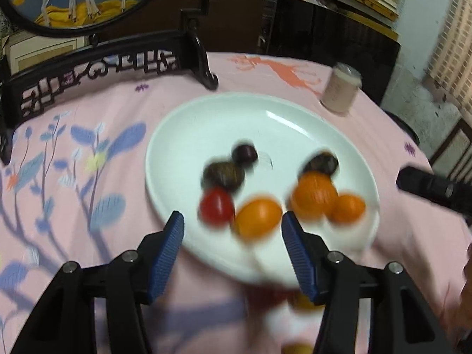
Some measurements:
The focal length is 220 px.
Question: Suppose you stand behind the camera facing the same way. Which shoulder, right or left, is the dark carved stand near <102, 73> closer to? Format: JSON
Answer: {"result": "left"}

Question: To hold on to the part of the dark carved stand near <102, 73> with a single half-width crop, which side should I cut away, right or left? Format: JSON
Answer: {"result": "right"}

